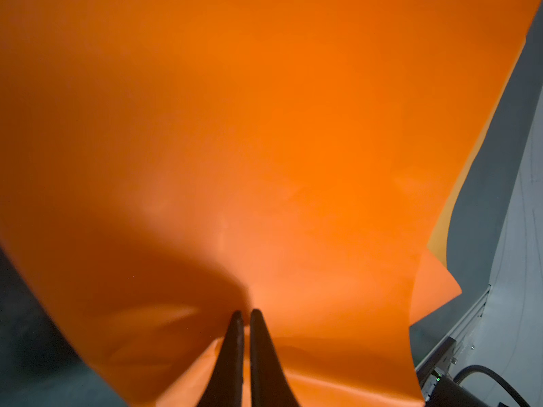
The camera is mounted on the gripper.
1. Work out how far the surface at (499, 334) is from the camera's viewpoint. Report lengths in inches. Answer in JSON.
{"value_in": 21.9}
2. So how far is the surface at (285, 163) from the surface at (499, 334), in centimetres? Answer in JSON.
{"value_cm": 72.5}
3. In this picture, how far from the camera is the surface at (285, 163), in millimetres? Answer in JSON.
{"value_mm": 86}
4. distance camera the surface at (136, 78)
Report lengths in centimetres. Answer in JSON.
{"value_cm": 5.7}
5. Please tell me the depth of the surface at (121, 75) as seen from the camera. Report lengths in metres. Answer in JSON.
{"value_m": 0.056}
